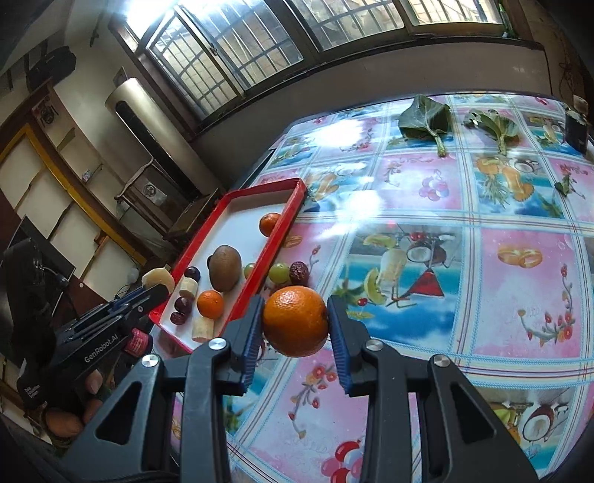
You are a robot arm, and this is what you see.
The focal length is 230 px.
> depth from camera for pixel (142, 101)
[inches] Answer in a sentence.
The distance between the lens and pixel (142, 101) is 48.0 inches.
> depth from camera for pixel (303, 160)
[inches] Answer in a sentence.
The distance between the lens and pixel (303, 160) is 17.6 inches.
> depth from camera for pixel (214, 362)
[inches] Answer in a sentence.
The distance between the lens and pixel (214, 362) is 2.6 inches.
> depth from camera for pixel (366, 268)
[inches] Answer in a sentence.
The distance between the lens and pixel (366, 268) is 8.5 inches.
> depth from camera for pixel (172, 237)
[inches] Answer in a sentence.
The distance between the lens and pixel (172, 237) is 55.5 inches.
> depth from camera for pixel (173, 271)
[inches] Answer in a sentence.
The distance between the lens and pixel (173, 271) is 14.4 inches.
